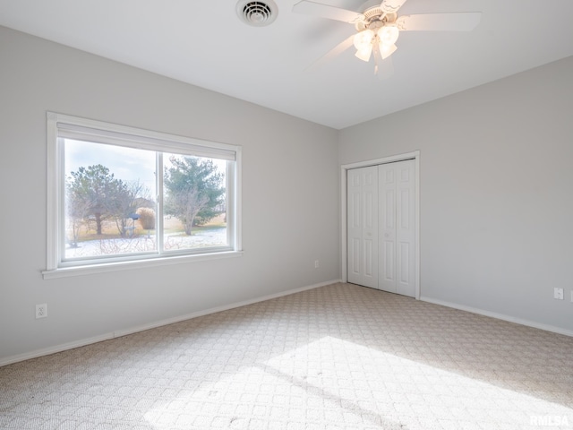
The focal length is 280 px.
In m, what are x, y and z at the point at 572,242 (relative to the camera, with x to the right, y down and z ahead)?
(2.69, 0.26, 2.59)

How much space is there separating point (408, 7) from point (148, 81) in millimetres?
2444

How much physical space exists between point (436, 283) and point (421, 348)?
4.71 feet

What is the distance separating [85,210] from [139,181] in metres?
0.55

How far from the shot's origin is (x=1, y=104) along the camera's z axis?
2.13 m

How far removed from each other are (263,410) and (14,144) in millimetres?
2713

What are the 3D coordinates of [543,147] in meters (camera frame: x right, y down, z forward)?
(2.56, -0.67, 2.75)

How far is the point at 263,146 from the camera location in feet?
12.3

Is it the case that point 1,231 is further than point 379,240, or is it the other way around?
point 379,240

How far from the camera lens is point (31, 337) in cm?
224

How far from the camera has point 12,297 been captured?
85.4 inches

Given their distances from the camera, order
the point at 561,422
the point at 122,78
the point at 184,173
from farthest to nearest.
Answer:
the point at 184,173
the point at 122,78
the point at 561,422

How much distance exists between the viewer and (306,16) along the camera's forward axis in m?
2.04

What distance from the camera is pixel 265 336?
2656mm

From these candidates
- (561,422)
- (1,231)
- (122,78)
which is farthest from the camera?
(122,78)

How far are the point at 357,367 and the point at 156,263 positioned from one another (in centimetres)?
214

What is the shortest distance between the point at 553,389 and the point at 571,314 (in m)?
1.23

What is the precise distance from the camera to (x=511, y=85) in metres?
2.93

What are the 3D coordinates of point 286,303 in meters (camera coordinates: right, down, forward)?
(-0.01, 1.16, 3.62)

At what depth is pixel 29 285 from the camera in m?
2.24

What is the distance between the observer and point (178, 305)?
301 cm

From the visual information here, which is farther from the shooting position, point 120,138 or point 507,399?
point 120,138
